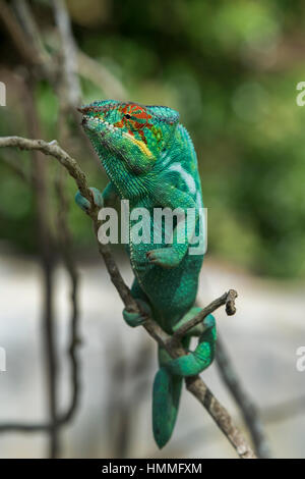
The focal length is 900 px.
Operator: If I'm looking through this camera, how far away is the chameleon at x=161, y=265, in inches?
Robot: 24.1 in.
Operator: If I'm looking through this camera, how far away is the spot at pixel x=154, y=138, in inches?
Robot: 24.5 in.
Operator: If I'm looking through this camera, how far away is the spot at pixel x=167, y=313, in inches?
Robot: 26.6 in.
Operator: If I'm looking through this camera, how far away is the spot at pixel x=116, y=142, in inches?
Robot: 24.0 in.
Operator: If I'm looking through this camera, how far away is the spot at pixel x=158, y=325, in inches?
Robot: 26.6 in.
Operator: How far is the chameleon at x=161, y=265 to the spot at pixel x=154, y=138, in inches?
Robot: 3.5 in.
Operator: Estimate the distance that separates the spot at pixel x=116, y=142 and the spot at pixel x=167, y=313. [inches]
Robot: 5.6 in.
